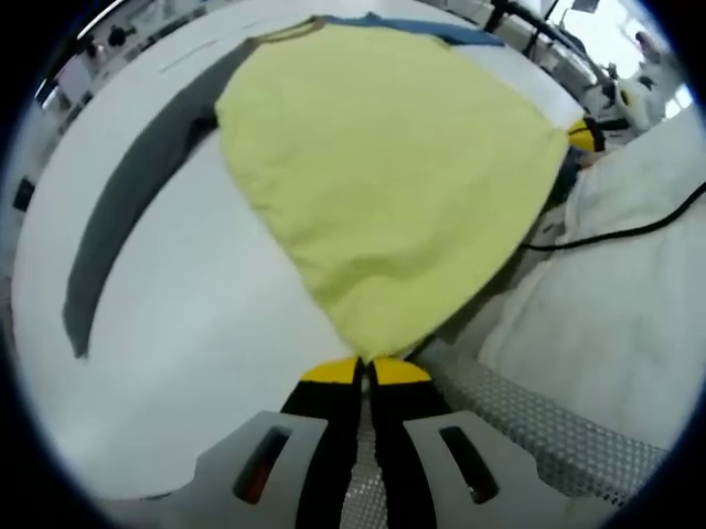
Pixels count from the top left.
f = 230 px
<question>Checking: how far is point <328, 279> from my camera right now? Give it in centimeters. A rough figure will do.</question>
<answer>13 centimeters.</answer>
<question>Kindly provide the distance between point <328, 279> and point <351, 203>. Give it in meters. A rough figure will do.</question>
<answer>0.05 meters.</answer>
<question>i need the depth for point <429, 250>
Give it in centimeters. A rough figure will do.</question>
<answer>13 centimeters.</answer>
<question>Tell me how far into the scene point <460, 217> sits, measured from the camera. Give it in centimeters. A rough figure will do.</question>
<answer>14 centimeters.</answer>
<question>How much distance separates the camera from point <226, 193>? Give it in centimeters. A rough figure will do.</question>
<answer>14 centimeters.</answer>
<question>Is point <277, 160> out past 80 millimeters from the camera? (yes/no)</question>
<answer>Yes.</answer>
